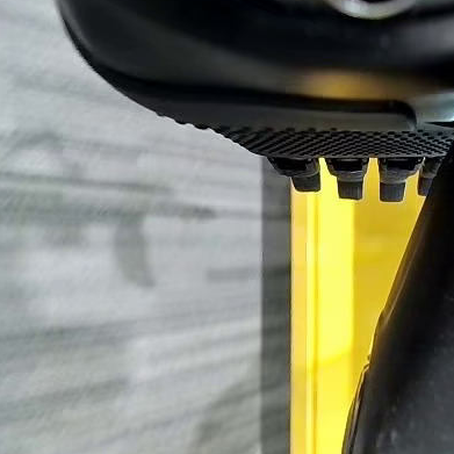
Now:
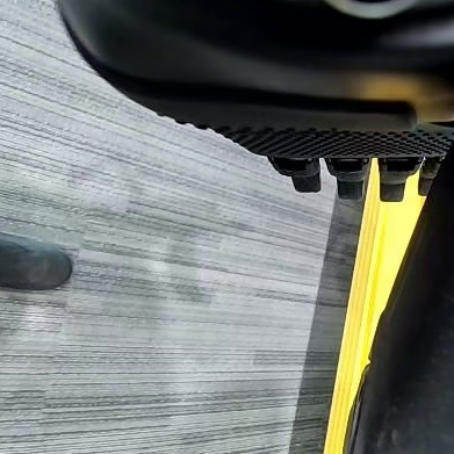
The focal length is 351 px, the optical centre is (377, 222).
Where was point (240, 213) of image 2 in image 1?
hidden
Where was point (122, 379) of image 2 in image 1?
[67, 301]
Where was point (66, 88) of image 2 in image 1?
out of view
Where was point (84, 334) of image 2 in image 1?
[9, 260]
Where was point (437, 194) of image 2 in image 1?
on the gripper
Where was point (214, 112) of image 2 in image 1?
on the gripper
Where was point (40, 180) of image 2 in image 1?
out of view
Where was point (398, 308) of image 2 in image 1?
on the gripper
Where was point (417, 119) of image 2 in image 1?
on the gripper
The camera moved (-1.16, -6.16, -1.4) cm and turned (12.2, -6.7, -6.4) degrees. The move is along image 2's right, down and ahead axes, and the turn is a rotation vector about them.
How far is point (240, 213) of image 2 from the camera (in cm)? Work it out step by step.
Same point in image 1: hidden, so can't triangulate
Depth by eye ≈ 64.1 cm
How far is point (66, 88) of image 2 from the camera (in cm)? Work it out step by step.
Same point in image 1: out of view, so can't triangulate
Depth by eye ≈ 49.8 cm
